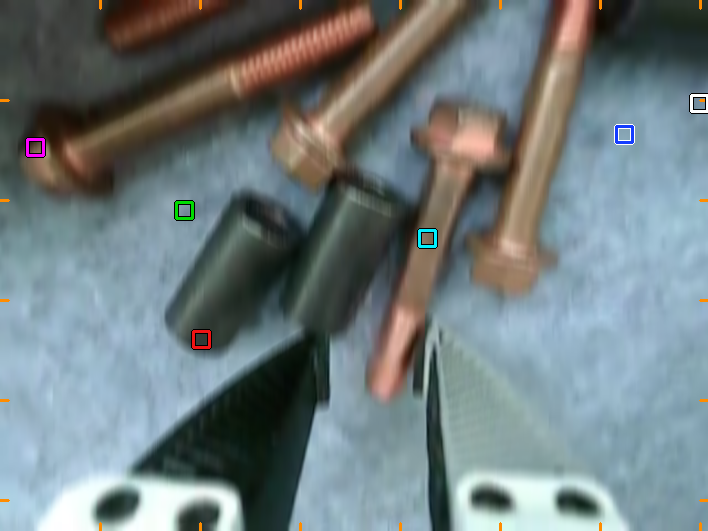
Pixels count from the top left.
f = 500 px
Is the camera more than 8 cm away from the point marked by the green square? Yes
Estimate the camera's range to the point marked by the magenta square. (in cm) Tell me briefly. Approximately 9.7 cm.
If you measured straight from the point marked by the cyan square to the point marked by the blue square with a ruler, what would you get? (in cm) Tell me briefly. Straight line: 4.7 cm.
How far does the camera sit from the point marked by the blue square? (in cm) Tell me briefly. Around 10.6 cm.
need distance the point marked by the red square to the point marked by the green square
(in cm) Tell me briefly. About 3.0 cm, straight-line.
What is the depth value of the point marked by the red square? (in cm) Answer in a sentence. It's roughly 11.2 cm from the lens.
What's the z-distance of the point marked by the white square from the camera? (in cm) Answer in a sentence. The camera is 10.3 cm from the point marked by the white square.
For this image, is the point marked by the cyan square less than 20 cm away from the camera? Yes
